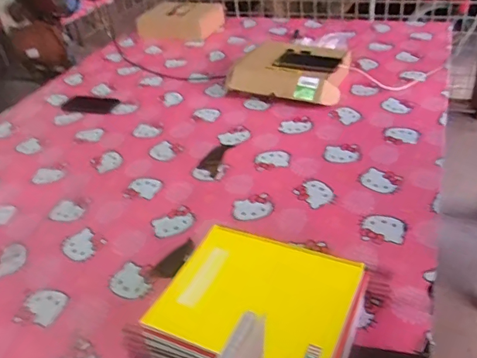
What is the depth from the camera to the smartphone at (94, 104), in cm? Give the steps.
Edges: (63, 103), (116, 106)
True size across the line of sight ≈ 15.7 cm
Size in the image = √((116 − 63)² + (106 − 103)²) = 53 px
Focal length ≈ 450 px
Distance = focal length × true size ÷ size in the image = 450 × 15.7 ÷ 53 = 133.3 cm
